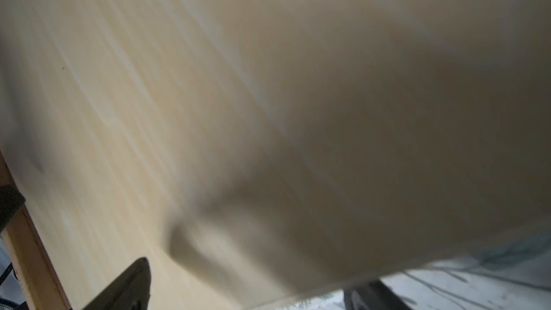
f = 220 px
> For alignment with the wooden strip at pixel 42,290, what lateral step should the arm take?
left by 7.0 in
> how far in front of the tool tip is the wooden strip at pixel 42,290, along the approach
2.1 in
